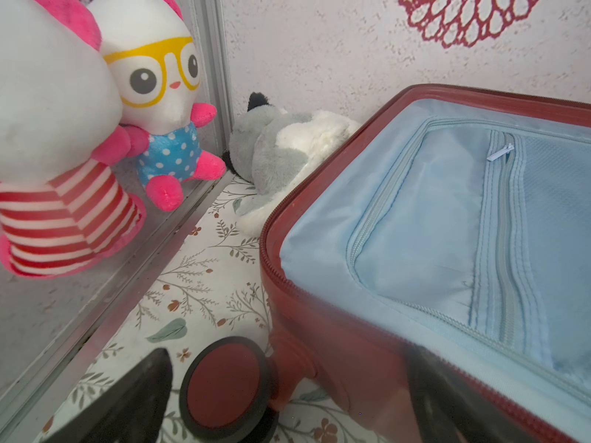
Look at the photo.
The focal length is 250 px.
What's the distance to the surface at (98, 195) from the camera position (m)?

0.191 m

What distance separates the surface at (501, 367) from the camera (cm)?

9.1 cm

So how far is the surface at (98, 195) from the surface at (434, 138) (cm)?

30.4 cm

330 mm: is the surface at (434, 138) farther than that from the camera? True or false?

False

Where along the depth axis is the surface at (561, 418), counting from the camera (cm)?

8.0 cm

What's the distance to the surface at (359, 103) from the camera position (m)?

0.431 m

